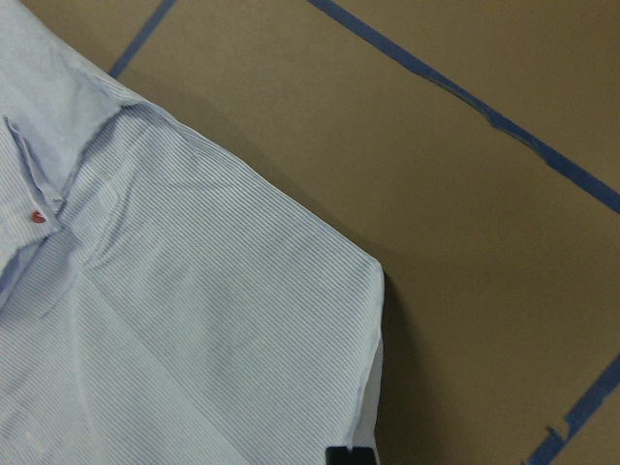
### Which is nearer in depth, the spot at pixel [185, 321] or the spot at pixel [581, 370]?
the spot at pixel [581, 370]

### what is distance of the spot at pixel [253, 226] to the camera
31.3 centimeters

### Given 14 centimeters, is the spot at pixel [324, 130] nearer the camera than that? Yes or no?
no

